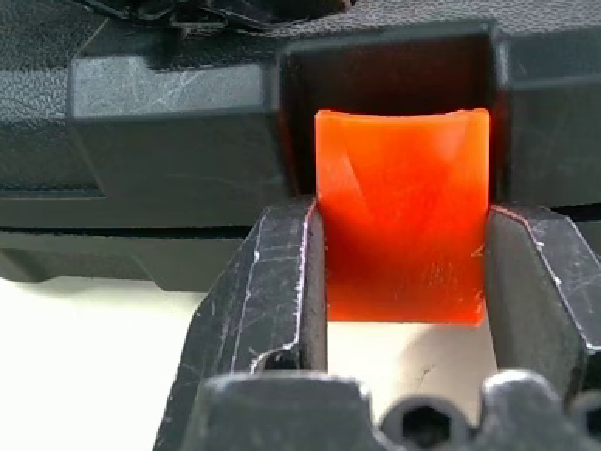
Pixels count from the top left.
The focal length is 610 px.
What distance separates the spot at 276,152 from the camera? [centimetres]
Roughly 10.5 centimetres.
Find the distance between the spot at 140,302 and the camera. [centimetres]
The camera is 15.6 centimetres from the spot at 140,302.
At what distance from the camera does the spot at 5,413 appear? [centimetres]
Roughly 14.2 centimetres from the viewpoint.
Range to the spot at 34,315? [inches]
Looks like 6.3 inches.
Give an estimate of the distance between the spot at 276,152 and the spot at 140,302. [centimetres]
Straight line: 6.9 centimetres.
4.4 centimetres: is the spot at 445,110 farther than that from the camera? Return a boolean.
true
